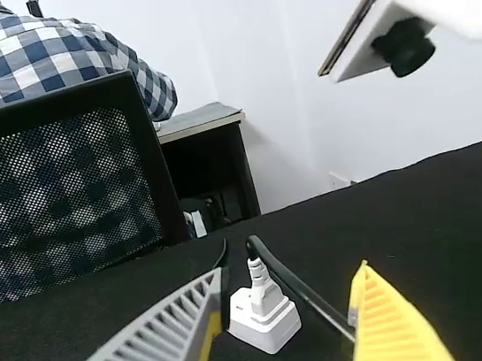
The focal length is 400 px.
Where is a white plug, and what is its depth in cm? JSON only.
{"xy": [263, 316], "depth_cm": 22.4}
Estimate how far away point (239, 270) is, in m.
0.328
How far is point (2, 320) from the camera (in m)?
0.354
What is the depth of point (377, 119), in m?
1.217
